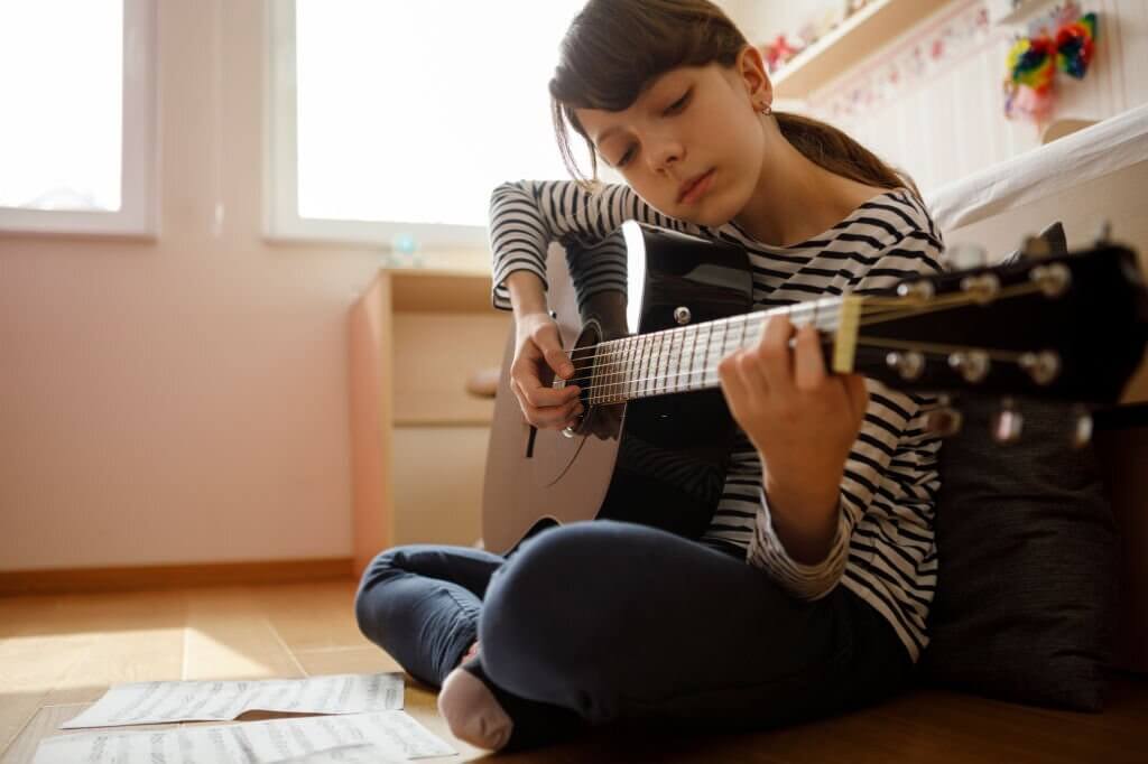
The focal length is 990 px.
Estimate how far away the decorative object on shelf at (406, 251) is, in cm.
252.8
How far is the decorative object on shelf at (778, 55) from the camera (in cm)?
263.3
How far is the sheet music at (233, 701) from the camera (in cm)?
100.7
